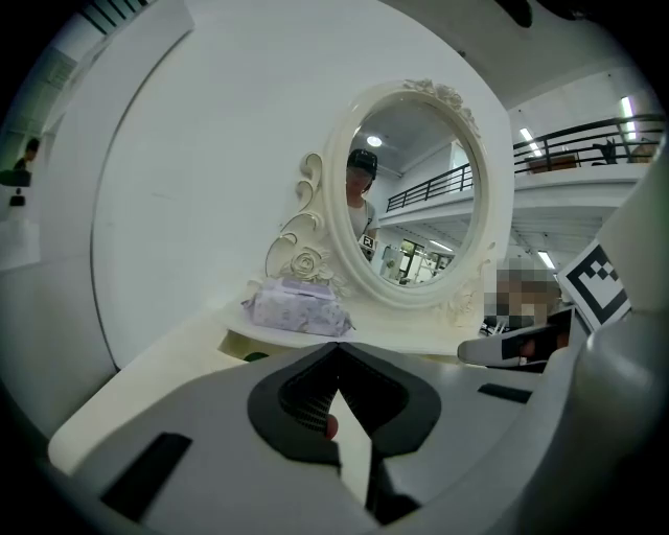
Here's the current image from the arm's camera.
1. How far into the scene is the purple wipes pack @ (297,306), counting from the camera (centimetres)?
It's roughly 22.9 cm from the lens.
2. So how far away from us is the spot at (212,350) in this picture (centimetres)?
Around 15.7 cm.
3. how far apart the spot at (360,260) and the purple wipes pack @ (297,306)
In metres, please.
It's about 0.167 m.
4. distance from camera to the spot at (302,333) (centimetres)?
Estimated at 23.8 cm.
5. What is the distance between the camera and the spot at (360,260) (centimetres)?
Close to 33.2 cm.
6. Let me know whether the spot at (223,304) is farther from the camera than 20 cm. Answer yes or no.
Yes
